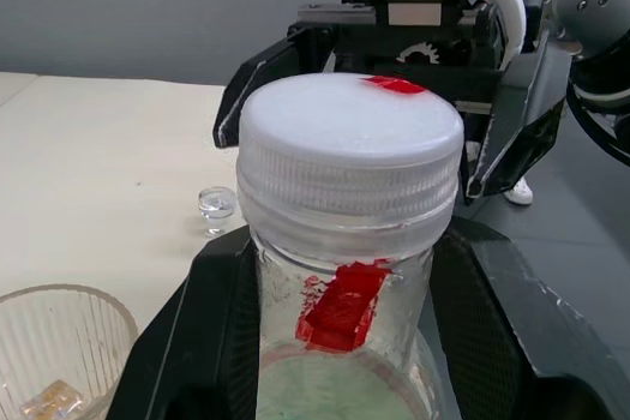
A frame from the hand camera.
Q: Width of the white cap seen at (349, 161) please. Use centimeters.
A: 3.2
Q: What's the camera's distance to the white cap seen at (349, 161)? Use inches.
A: 2.5
